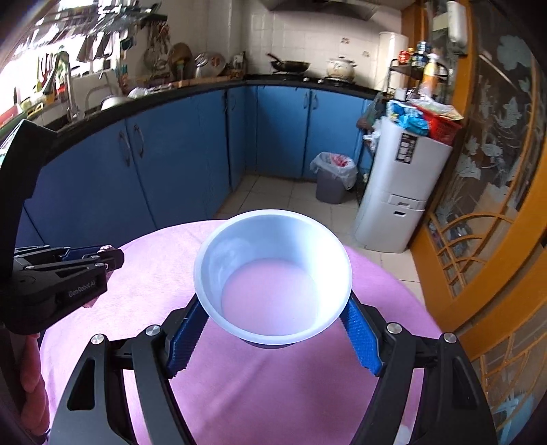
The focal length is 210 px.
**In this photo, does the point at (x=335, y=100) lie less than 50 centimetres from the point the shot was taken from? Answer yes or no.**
No.

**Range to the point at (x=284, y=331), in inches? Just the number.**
4.2

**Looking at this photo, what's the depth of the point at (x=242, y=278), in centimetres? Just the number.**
12.9

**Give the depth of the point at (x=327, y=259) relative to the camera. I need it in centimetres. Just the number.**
12.0

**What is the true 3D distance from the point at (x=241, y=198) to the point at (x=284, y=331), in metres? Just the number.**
1.363

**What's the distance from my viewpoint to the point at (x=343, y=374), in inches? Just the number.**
6.2

